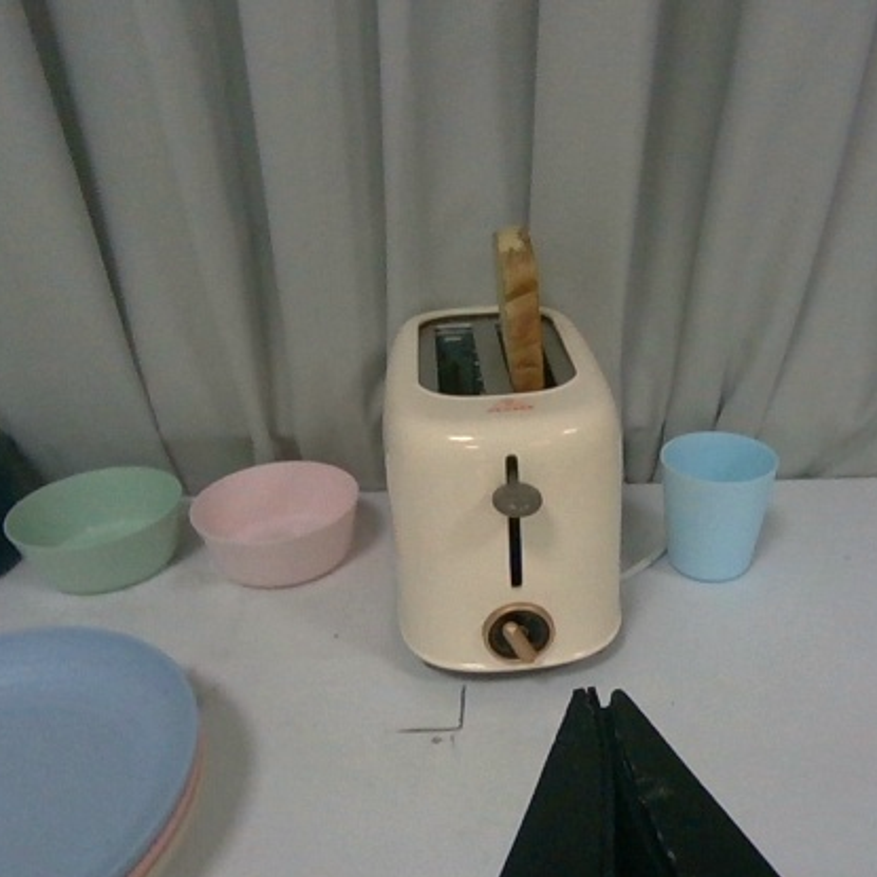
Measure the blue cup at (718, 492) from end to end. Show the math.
Real size ≈ 10.6 cm
Endpoints: (718, 432), (718, 580)
Size in the image = 580 - 432 = 148 px
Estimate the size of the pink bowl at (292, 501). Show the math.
Real size ≈ 11.3 cm
Endpoints: (193, 524), (351, 524)
Size in the image = 351 - 193 = 158 px
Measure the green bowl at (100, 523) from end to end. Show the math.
Real size ≈ 11.7 cm
Endpoints: (5, 530), (178, 530)
Size in the image = 178 - 5 = 173 px
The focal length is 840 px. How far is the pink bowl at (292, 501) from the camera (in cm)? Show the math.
Distance = focal length × real size / size in the image = 840 × 11.3 / 158 = 60.1 cm
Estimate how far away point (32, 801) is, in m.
0.414
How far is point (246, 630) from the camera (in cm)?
54.2
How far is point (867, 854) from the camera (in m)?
0.387
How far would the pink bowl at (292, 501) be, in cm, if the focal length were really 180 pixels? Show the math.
Distance = focal length × real size / size in the image = 180 × 11.3 / 158 = 12.9 cm
